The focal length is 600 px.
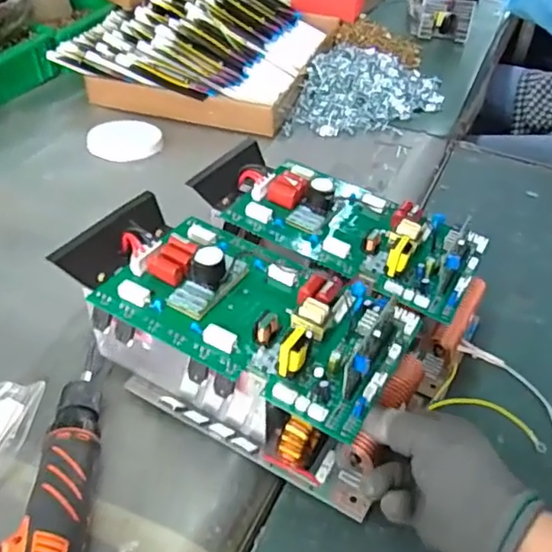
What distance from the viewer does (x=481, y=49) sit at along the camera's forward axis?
1.288 meters

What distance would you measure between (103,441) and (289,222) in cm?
24.2

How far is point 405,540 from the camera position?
1.452ft

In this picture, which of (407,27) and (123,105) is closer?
(123,105)

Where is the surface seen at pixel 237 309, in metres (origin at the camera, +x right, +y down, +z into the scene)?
(-0.029, 0.025, 0.462)

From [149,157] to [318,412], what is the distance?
21.65 inches

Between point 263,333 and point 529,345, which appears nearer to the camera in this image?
point 263,333

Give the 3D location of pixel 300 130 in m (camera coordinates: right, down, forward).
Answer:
(0.039, -0.229, 0.935)

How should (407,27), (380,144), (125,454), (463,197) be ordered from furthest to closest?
(407,27)
(380,144)
(463,197)
(125,454)

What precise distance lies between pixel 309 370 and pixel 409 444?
8.4 cm

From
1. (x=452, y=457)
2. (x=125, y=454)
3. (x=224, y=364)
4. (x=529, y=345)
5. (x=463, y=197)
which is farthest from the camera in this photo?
(x=463, y=197)

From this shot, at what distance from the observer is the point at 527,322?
0.626 meters

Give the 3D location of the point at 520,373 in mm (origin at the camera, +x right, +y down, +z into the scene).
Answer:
(240, 95, 571)

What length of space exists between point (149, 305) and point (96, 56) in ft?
2.024

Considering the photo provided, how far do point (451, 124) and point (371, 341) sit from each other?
0.684 meters

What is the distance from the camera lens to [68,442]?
454 mm

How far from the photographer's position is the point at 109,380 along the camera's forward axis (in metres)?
0.537

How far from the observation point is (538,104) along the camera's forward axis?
1.498 m

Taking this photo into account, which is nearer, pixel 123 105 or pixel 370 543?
pixel 370 543

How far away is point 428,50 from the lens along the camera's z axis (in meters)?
1.319

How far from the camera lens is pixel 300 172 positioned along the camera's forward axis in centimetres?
60.9

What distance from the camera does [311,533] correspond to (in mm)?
445

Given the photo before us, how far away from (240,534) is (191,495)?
0.046 meters
